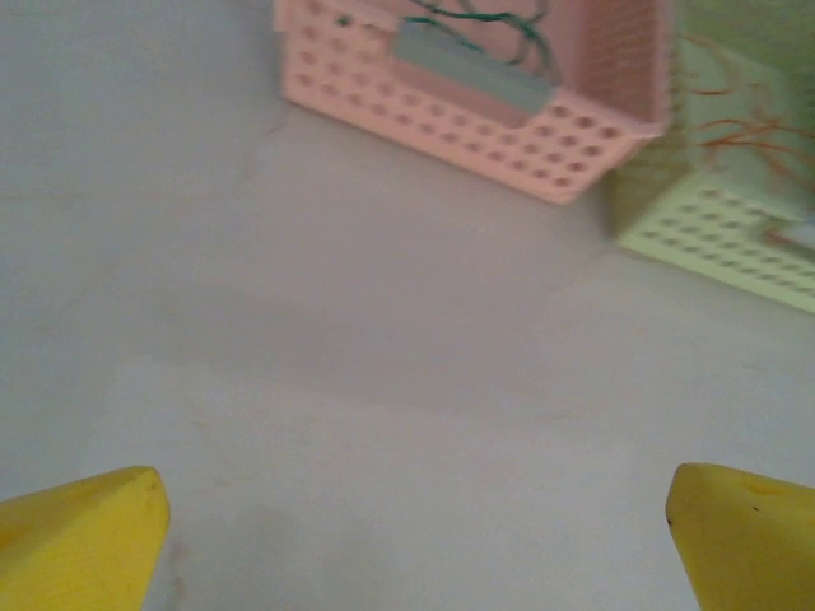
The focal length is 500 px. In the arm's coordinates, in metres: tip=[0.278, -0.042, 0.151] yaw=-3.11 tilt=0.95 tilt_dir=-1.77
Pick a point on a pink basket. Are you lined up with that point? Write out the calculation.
Pink basket: at (599, 124)
Going straight down, the gripper lands at: (319, 527)
Gap right in the image ~ 0.117 m
Gap up in the image ~ 0.183 m
Image right, in the arm's axes = (cos(yaw), sin(yaw)) = (cos(-3.11), sin(-3.11)) = (-1.000, -0.032)
Image up, in the arm's axes = (-sin(yaw), cos(yaw)) = (0.032, -1.000)
Move = gap right * image right + gap up * image up = 0.117 * (-1.000, -0.032) + 0.183 * (0.032, -1.000) = (-0.111, -0.187) m
Target = tip + move = (0.278, -0.042) + (-0.111, -0.187) = (0.167, -0.229) m
Distance to move = sqrt((-0.111)**2 + (-0.187)**2) = 0.217 m
Lined up (within 0.02 m)? 0.217 >= 0.02, so no
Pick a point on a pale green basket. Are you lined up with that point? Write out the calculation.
Pale green basket: at (692, 209)
Going straight down, the gripper lands at: (319, 527)
Gap right in the image ~ 0.185 m
Gap up in the image ~ 0.158 m
Image right, in the arm's axes = (cos(yaw), sin(yaw)) = (cos(-3.11), sin(-3.11)) = (-1.000, -0.032)
Image up, in the arm's axes = (-sin(yaw), cos(yaw)) = (0.032, -1.000)
Move = gap right * image right + gap up * image up = 0.185 * (-1.000, -0.032) + 0.158 * (0.032, -1.000) = (-0.180, -0.164) m
Target = tip + move = (0.278, -0.042) + (-0.180, -0.164) = (0.098, -0.206) m
Distance to move = sqrt((-0.180)**2 + (-0.164)**2) = 0.244 m
Lined up (within 0.02 m)? 0.244 >= 0.02, so no
